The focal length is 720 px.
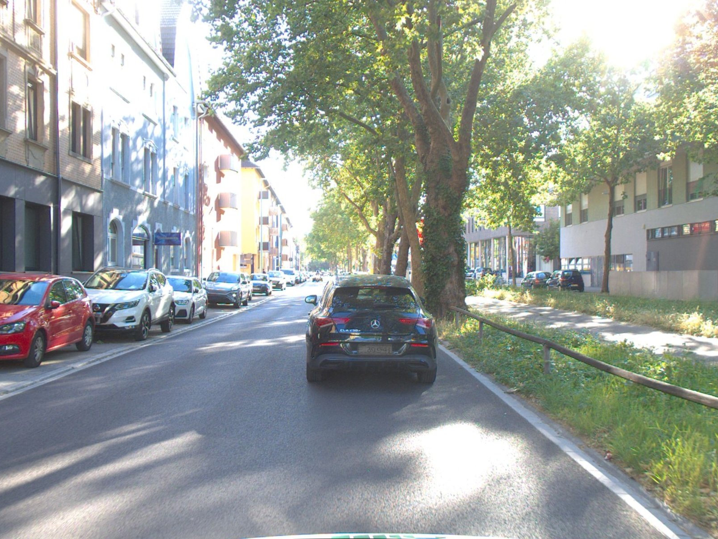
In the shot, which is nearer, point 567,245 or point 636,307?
point 636,307

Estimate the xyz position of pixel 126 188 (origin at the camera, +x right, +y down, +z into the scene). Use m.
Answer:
(-9.96, -3.30, 30.86)

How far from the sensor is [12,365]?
1237 cm

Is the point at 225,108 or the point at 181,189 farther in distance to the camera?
the point at 181,189

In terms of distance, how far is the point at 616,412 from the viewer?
7.09 meters

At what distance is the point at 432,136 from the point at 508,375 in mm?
10065

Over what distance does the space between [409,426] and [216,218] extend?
4769 centimetres

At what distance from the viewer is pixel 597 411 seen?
736cm

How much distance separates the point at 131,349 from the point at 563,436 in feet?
34.4

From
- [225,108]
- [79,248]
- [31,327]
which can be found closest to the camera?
[31,327]

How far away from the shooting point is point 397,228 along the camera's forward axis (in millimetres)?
47193

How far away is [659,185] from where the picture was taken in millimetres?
47541

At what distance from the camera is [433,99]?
61.2 feet

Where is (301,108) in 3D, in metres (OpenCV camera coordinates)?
(-2.29, -6.13, 28.85)

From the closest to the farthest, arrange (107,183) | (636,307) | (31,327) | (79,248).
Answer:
(31,327) < (636,307) < (79,248) < (107,183)

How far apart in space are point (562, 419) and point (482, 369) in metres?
3.81

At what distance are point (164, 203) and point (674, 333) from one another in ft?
92.7

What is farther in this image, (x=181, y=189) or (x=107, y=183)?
(x=181, y=189)

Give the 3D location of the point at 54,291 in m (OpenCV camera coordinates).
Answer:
(-5.42, 0.37, 12.81)

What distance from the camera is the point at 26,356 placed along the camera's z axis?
11.5 metres

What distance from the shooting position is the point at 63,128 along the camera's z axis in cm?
2365

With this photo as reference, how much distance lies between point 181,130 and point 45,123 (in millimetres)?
19801

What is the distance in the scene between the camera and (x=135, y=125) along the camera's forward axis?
3230 centimetres
